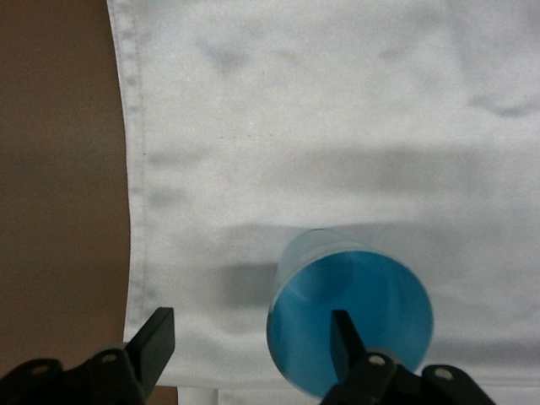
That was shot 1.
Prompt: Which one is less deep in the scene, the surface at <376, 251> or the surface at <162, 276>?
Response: the surface at <376, 251>

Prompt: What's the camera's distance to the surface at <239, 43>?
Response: approximately 20.3 centimeters

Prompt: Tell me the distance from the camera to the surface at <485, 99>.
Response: approximately 21.6 centimeters

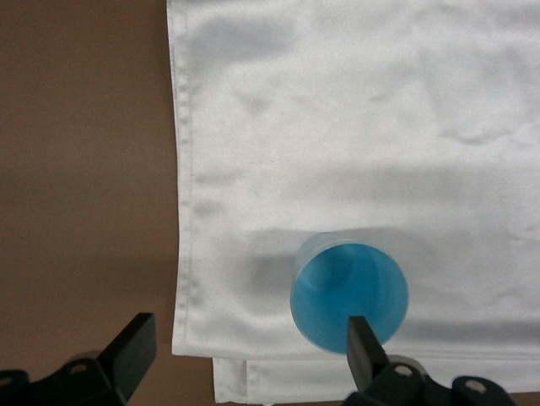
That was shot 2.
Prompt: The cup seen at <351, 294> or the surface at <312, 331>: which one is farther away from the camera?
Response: the cup seen at <351, 294>

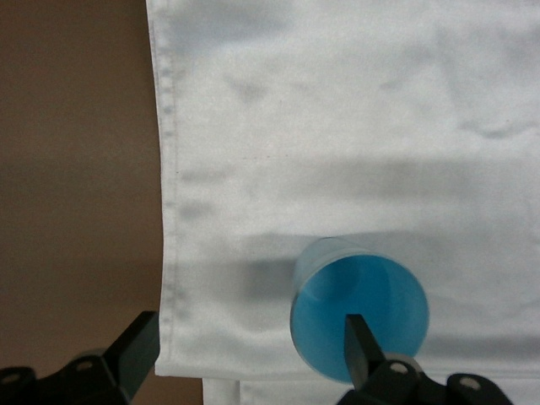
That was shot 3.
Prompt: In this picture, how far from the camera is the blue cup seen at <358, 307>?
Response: approximately 24.7 centimeters

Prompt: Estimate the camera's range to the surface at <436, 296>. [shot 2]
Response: approximately 29.1 centimeters

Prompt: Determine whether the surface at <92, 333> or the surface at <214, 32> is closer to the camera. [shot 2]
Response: the surface at <214, 32>

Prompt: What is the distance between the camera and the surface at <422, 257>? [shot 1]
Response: approximately 22.8 centimeters

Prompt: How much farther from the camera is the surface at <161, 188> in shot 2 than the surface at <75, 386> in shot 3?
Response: 18.8 centimeters

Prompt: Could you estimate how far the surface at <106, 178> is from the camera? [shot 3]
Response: approximately 24.7 centimeters

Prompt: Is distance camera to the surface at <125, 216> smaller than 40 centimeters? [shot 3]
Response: yep

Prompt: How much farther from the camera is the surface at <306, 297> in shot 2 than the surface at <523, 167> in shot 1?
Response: 5.3 centimeters

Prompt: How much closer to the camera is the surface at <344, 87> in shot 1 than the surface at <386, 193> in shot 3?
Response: 4.0 centimeters

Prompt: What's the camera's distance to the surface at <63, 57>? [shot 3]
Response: approximately 23.7 centimeters

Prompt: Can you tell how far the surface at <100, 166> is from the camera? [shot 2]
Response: approximately 28.0 centimeters

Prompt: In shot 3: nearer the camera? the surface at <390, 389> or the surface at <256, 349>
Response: the surface at <390, 389>

